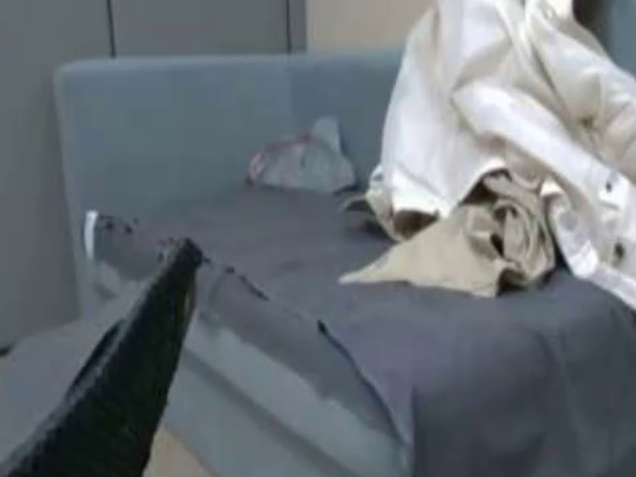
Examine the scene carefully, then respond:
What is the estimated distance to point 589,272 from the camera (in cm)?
86.8

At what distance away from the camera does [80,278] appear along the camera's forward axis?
5.766 feet

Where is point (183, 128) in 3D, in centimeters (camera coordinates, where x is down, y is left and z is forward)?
(-20.4, 32.8, 174.8)

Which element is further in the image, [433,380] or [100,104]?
[100,104]

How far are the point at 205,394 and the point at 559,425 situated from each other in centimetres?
59.8

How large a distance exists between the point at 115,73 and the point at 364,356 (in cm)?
116.1

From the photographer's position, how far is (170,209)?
1517mm

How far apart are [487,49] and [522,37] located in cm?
6.0

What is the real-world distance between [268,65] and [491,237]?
1044 mm

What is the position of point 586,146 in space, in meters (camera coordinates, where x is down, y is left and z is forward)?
(-0.107, -0.407, 0.956)

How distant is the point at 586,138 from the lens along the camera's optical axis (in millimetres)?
966

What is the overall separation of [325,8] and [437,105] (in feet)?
2.795

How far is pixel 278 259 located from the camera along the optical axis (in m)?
1.072

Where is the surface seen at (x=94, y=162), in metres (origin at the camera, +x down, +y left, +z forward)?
(-0.132, 0.517, 1.675)

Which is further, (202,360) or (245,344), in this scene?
(202,360)

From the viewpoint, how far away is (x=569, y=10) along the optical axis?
0.989 m

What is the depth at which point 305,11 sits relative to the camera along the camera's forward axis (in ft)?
6.771

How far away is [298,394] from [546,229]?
1.300 feet

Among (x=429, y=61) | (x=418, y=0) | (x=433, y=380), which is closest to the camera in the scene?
(x=433, y=380)

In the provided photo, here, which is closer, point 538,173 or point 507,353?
point 507,353

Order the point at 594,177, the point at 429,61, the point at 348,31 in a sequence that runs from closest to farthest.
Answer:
the point at 594,177
the point at 429,61
the point at 348,31

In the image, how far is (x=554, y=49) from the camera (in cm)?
99.9

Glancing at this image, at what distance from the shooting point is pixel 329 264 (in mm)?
1025
